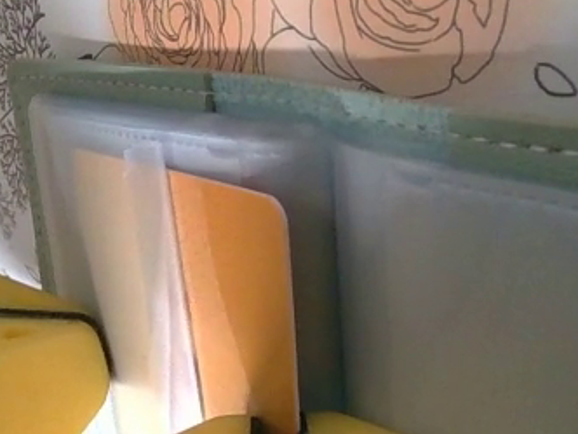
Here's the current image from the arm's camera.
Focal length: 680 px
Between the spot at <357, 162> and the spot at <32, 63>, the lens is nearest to the spot at <357, 162>.
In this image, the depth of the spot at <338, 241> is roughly 0.086 m.
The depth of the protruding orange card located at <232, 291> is 0.096 m.
